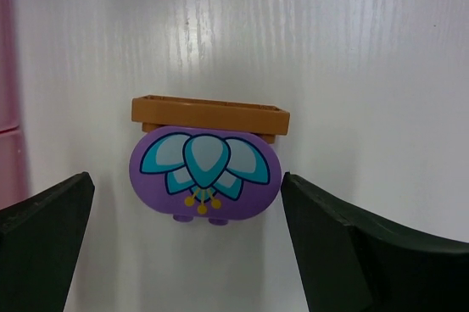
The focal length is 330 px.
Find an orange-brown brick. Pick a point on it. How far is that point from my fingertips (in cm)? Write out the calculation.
Where the fingertips would meet: at (185, 183), depth ≈ 14.9 cm
Orange-brown brick: at (210, 114), depth ≈ 13.4 cm
Ahead = object depth - fingertip depth = 13.4 - 14.9 = -1.5 cm
Right of the fingertips ≈ 1.1 cm
Down from the fingertips ≈ -3.0 cm
Straight-line distance = sqrt(ahead^2 + right^2 + down^2) = sqrt((-1.5)^2 + 1.1^2 + (-3.0)^2) = 3.5 cm
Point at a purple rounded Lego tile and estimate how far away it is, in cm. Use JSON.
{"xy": [203, 173], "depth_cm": 13.6}
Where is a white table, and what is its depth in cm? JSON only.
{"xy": [368, 40], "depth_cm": 15.3}
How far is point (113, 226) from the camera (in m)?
0.174
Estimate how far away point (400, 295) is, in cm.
6.4
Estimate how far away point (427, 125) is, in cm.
15.8
